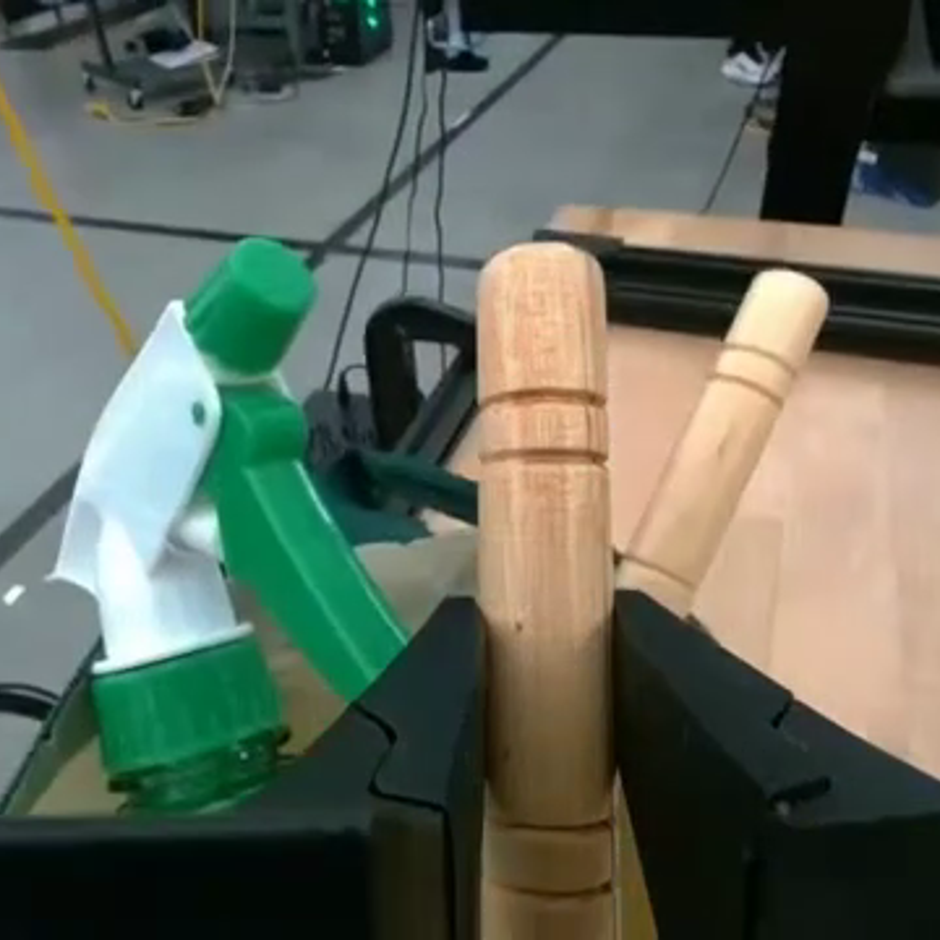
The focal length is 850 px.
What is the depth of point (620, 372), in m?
0.474
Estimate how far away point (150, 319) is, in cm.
234.4
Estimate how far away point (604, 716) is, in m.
0.095
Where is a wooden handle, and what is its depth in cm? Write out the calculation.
Position in the image: (724, 416)
Opposite edges: (690, 420), (762, 453)
Size in pixels = √((762 − 690)² + (453 − 420)²) = 79 px
True size ≈ 1.6 cm
Depth = focal length × true size ÷ size in pixels = 850 × 1.6 ÷ 79 = 17.2 cm
